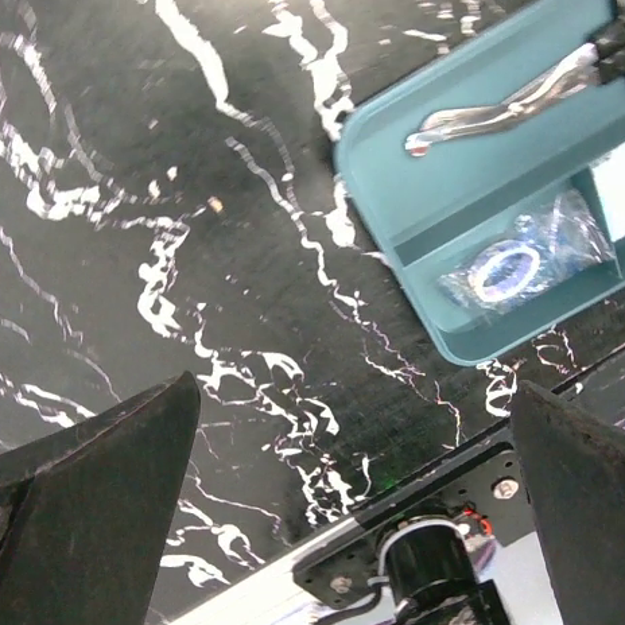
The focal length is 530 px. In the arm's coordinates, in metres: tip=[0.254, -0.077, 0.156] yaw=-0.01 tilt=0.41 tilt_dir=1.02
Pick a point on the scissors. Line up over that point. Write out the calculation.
Scissors: pixel (614, 53)
Going straight down, the gripper lands at: (296, 222)
Offset right in the picture: about 0.154 m
Offset up in the picture: about 0.078 m
Picture right, in the arm's axes = (cos(yaw), sin(yaw)) = (cos(-0.01), sin(-0.01)) = (1.000, -0.010)
Picture up, in the arm's axes = (-sin(yaw), cos(yaw)) = (0.010, 1.000)
Move = offset right * picture right + offset up * picture up = 0.154 * (1.000, -0.010) + 0.078 * (0.010, 1.000) = (0.155, 0.076) m
Target = tip + move = (0.254, -0.077) + (0.155, 0.076) = (0.409, -0.001) m
Length of the move = sqrt(0.155^2 + 0.076^2) = 0.173 m
Lined up before moving (within 0.02 m)? 0.173 >= 0.02, so no
